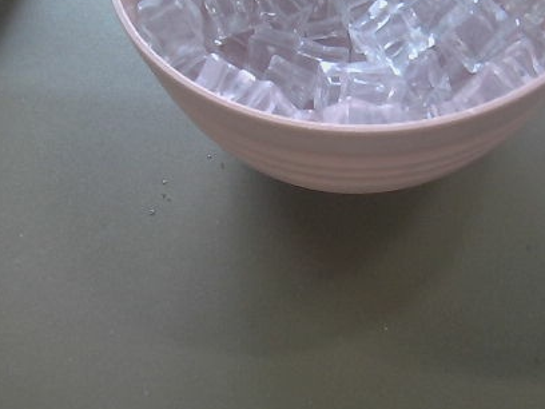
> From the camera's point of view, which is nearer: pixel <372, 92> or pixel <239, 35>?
pixel <372, 92>
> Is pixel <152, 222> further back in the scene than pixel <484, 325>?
yes
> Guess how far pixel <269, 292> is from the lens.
0.279 m
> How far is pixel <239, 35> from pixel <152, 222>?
0.098 m
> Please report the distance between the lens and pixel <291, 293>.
0.278 m
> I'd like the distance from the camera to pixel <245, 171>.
0.316 m
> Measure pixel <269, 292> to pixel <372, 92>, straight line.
0.098 m
